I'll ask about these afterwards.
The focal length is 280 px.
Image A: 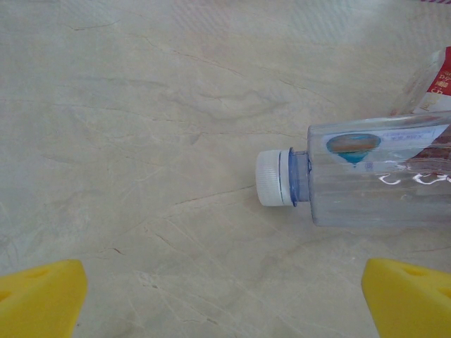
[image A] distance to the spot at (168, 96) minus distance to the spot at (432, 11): -5.4 inches.
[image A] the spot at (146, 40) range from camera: 10.2 inches.
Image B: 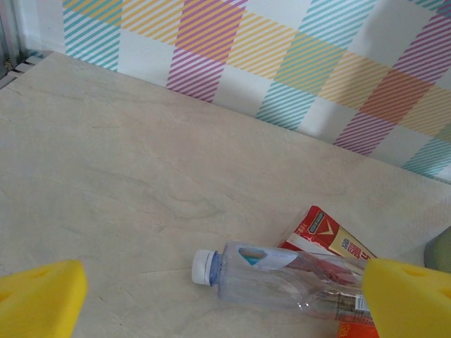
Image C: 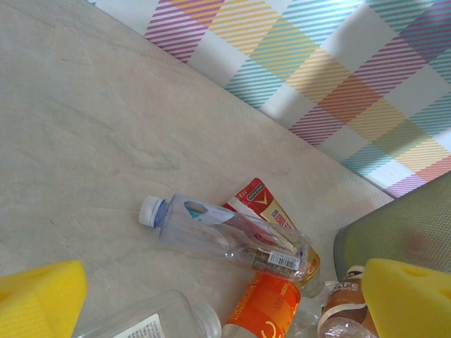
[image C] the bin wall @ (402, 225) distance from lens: 15.2 inches.
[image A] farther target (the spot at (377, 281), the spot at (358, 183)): The spot at (358, 183).
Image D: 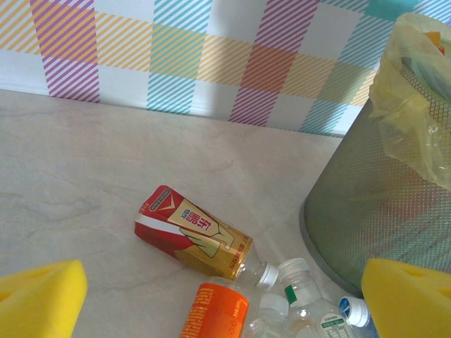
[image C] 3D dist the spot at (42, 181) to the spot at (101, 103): 5.4 inches.
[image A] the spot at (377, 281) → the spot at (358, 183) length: 2.3 inches.
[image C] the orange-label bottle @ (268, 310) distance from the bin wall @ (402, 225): 9.6 inches.
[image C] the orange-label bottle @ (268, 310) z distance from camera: 10.9 inches.
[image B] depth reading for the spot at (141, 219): 11.9 inches.
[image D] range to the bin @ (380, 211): 11.7 inches.
